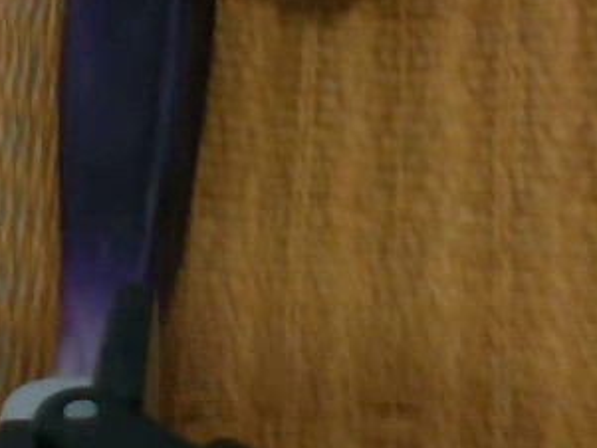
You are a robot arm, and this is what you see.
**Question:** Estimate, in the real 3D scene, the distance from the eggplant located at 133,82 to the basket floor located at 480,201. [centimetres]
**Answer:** Around 10.2 cm.

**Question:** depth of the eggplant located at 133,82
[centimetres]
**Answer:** Around 33.2 cm.

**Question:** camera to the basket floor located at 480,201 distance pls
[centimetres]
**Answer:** Around 33.4 cm.

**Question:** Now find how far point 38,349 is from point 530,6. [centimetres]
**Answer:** Around 16.9 cm.

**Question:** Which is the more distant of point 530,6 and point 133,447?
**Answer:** Point 530,6.

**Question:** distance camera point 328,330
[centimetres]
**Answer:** Around 33.4 cm.

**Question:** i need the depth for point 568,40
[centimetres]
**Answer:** Around 33.8 cm.

